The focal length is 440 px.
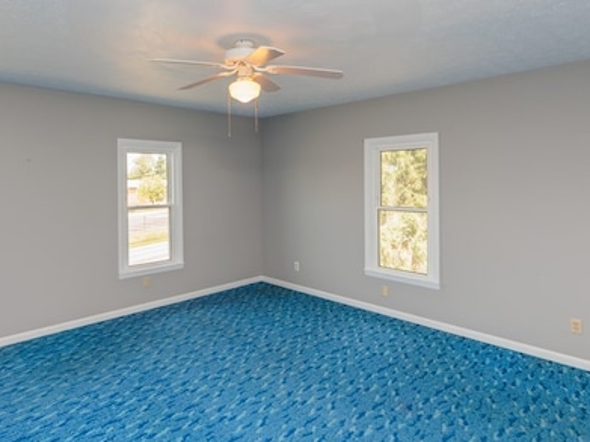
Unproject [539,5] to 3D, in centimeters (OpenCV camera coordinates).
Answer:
(134, -120, 253)

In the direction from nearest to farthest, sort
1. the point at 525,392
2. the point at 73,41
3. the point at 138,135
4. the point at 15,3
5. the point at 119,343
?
the point at 15,3 < the point at 73,41 < the point at 525,392 < the point at 119,343 < the point at 138,135

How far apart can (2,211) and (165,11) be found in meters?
2.85

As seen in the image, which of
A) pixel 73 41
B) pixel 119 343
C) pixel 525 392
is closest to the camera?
pixel 73 41

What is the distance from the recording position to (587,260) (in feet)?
12.9

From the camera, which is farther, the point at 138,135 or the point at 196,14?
the point at 138,135

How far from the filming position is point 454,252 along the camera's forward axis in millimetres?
4703

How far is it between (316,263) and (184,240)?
175cm

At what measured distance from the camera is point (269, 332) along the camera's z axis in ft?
15.1

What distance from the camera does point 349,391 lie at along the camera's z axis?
343 cm

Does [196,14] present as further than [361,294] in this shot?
No

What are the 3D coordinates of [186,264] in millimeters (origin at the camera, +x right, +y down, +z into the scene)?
(-1422, 558, 5615)

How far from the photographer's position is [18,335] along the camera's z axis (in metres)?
4.11

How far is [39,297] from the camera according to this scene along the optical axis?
427 centimetres

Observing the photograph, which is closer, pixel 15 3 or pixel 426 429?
pixel 15 3

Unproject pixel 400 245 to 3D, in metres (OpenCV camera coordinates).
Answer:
(1.16, 0.26, 5.19)

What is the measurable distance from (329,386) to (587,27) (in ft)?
9.87

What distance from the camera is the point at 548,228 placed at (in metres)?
4.12

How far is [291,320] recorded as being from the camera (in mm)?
4985

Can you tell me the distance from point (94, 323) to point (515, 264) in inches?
168

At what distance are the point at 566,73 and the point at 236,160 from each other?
12.6 feet

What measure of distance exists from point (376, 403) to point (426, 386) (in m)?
0.50

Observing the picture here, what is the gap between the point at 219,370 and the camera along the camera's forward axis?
3.69 m
